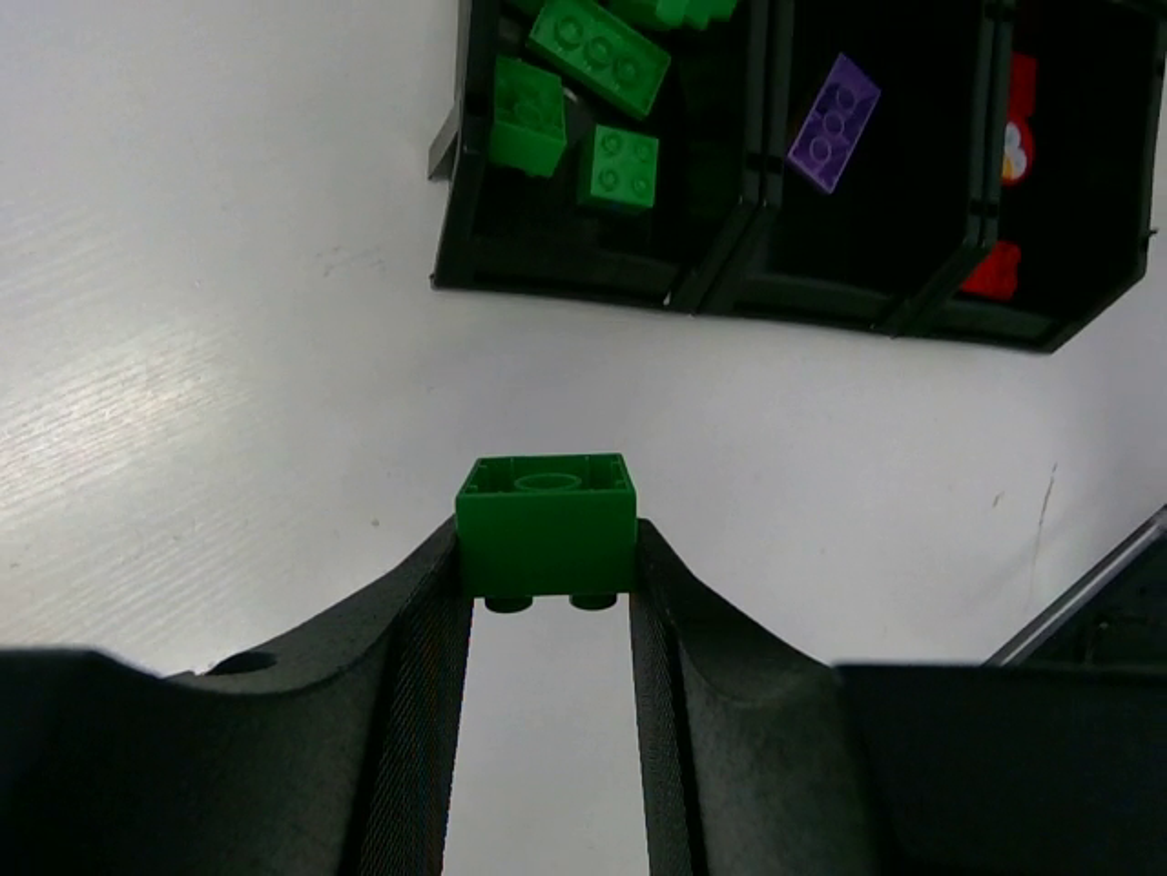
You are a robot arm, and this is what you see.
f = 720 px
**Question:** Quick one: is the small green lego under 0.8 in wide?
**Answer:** No

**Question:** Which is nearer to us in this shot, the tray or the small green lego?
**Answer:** small green lego

